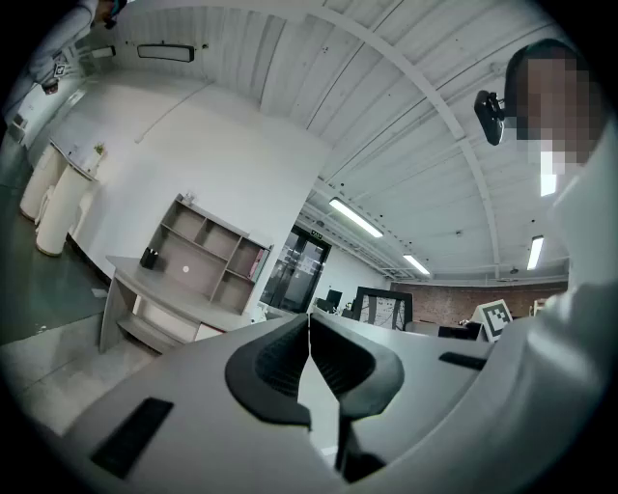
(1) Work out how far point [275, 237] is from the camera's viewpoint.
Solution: Depth: 1.290 m.
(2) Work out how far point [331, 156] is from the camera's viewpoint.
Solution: Depth: 1.963 m.
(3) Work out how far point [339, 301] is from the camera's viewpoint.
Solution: Depth: 3.349 m.
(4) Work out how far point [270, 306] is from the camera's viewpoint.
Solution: Depth: 3.857 m.
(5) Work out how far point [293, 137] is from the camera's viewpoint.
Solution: Depth: 1.516 m.
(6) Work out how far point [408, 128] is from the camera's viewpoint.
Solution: Depth: 1.164 m.
